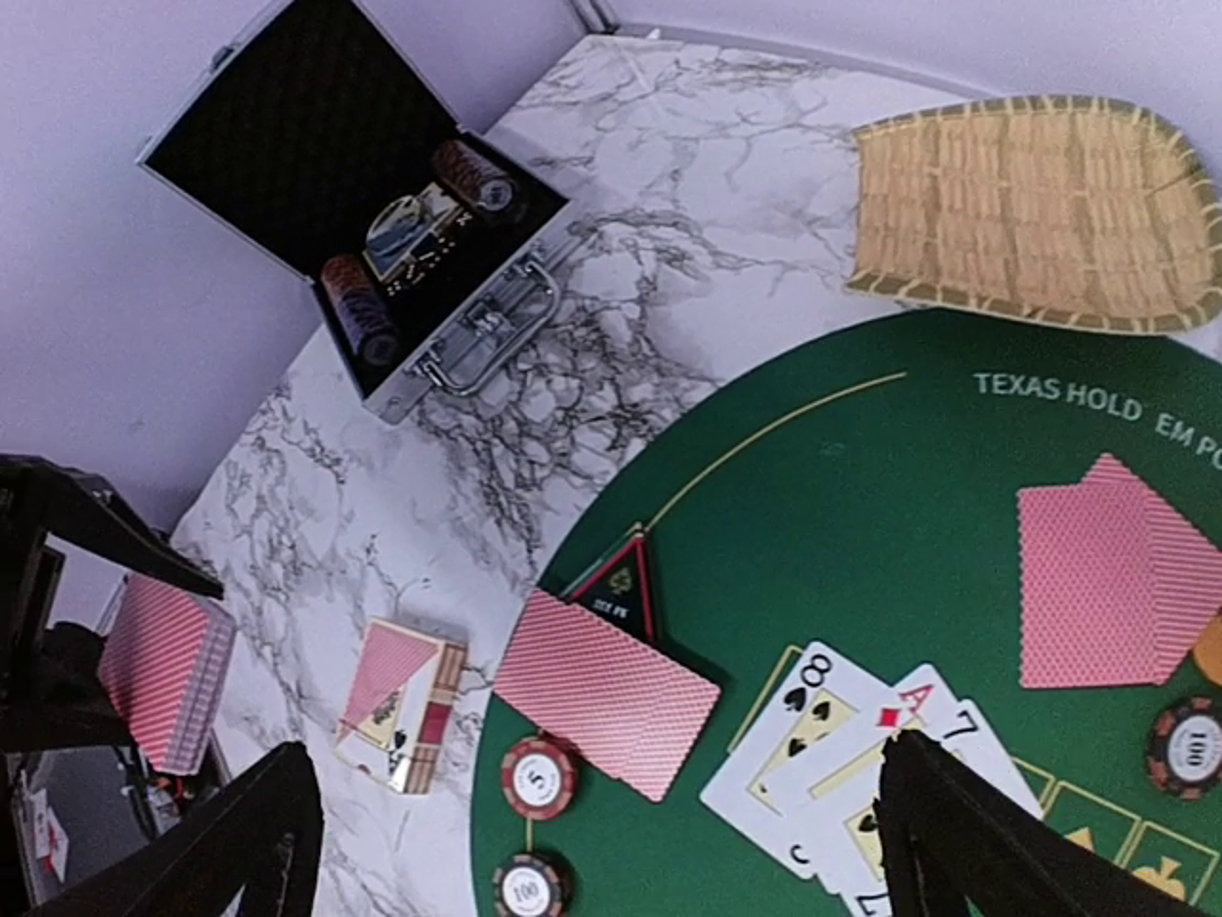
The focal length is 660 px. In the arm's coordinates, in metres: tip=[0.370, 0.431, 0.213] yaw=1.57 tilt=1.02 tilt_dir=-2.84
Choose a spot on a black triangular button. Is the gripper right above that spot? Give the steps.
Black triangular button: at (621, 583)
Spot straight below the gripper: (806, 770)
Offset right in the picture ≈ -0.081 m
Offset up in the picture ≈ 0.098 m
Picture right, in the arm's axes = (cos(yaw), sin(yaw)) = (cos(1.57), sin(1.57)) = (0.001, 1.000)
Picture up, in the arm's axes = (-sin(yaw), cos(yaw)) = (-1.000, 0.001)
Move = offset right × picture right + offset up × picture up = -0.081 × (0.001, 1.000) + 0.098 × (-1.000, 0.001) = (-0.098, -0.081) m
Goal = tip + move = (0.370, 0.431) + (-0.098, -0.081) = (0.272, 0.350) m
Distance to move = √((-0.098)² + (-0.081)²) = 0.127 m
Lined up (within 0.02 m)? 0.127 ≥ 0.02, so no
